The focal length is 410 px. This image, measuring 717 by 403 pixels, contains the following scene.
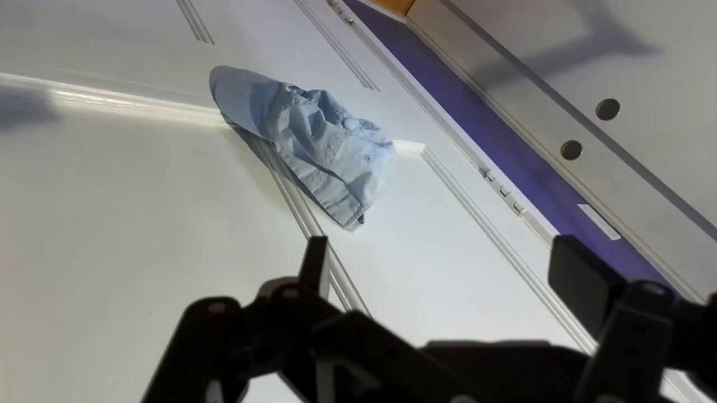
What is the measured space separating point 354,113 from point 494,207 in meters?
0.313

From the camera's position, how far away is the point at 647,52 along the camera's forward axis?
1.074 meters

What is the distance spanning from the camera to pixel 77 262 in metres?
0.311

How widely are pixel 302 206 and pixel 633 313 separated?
1.322 ft

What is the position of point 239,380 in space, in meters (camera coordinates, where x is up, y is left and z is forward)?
(-0.048, 0.033, 0.112)

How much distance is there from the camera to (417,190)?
66.9 centimetres

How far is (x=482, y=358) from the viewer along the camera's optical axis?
0.092 metres

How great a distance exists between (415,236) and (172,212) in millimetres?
313

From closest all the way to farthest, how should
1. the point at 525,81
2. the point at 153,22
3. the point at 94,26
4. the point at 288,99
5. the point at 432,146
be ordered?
the point at 288,99, the point at 94,26, the point at 153,22, the point at 432,146, the point at 525,81

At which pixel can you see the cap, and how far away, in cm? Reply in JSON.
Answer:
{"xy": [330, 151], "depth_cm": 44.2}

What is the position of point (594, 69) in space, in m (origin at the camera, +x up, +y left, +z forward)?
(0.382, -0.661, 1.171)

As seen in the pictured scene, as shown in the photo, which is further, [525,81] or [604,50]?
[525,81]

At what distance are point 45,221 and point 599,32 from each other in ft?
4.374

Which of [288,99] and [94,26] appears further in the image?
[94,26]

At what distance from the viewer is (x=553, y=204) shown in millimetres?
977

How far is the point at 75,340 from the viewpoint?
0.901 ft

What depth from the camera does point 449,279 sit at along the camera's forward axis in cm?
53.8

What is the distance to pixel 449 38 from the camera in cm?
152.2
